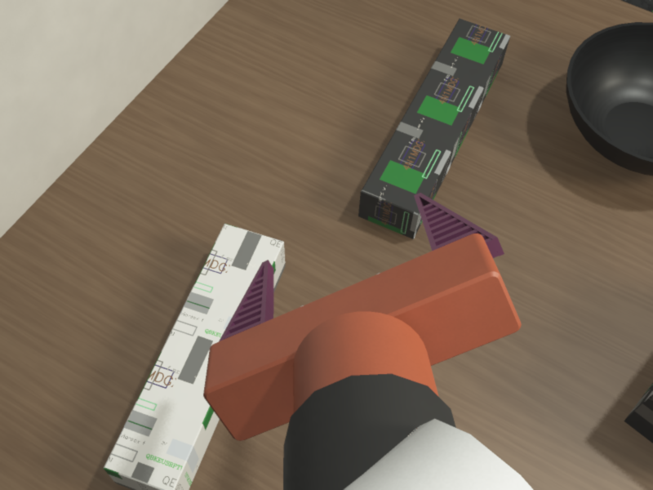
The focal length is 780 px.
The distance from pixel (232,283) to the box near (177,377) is 75 mm.
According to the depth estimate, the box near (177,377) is 503 mm from the camera.
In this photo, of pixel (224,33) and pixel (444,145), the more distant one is pixel (224,33).
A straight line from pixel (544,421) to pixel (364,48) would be 363 mm long.
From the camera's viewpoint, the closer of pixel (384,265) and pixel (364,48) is pixel (384,265).
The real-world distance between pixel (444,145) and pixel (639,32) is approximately 207 mm.
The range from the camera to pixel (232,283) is 539 mm.
